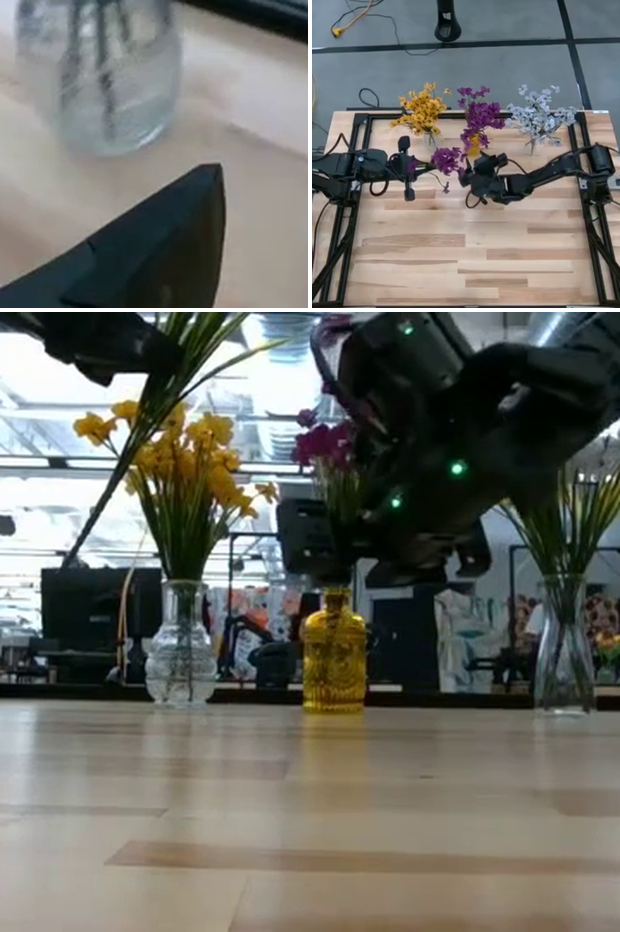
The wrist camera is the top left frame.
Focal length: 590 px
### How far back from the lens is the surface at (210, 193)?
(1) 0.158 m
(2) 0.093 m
2

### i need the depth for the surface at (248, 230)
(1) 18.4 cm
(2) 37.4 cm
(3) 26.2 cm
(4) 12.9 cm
3

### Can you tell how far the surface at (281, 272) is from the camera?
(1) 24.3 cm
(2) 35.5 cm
1

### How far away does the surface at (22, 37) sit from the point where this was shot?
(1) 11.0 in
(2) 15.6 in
1

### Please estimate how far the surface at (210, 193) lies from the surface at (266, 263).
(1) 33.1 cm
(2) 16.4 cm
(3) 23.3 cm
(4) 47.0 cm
2

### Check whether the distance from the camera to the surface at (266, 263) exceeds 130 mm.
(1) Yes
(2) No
1

